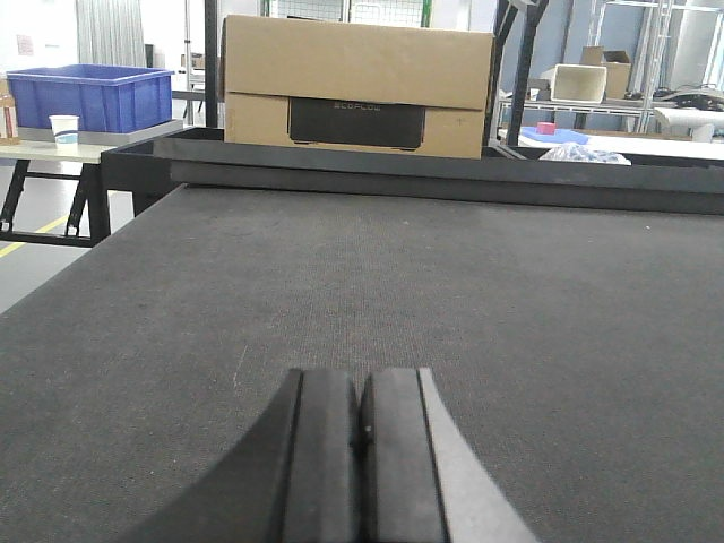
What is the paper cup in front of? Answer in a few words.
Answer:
The blue plastic crate
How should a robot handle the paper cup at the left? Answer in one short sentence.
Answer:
Grip it gently around the sides and keep it upright so it doesn't get crushed or spill.
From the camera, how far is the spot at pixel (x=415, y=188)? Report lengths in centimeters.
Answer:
96.8 cm.
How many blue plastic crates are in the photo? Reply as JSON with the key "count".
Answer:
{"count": 1}
